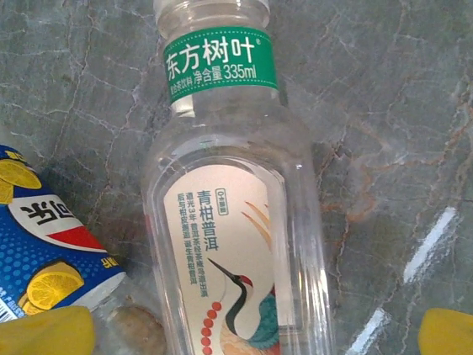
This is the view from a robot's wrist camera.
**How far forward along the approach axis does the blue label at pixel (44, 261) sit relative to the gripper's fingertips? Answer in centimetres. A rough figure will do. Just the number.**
3

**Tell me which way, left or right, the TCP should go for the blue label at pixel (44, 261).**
left

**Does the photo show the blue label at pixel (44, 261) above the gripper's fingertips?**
yes

